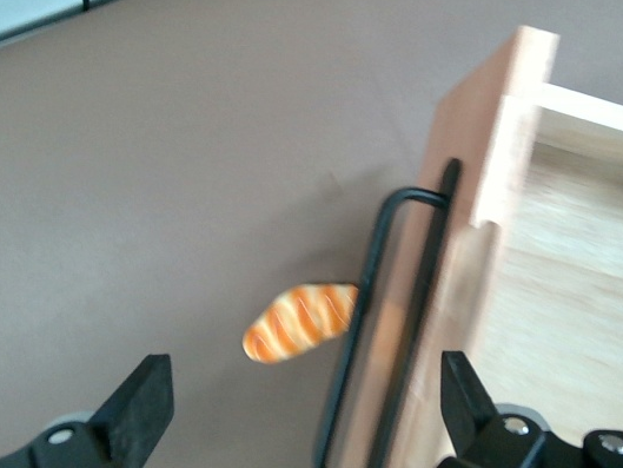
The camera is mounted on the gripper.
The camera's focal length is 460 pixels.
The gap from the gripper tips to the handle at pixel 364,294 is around 0.089 m.
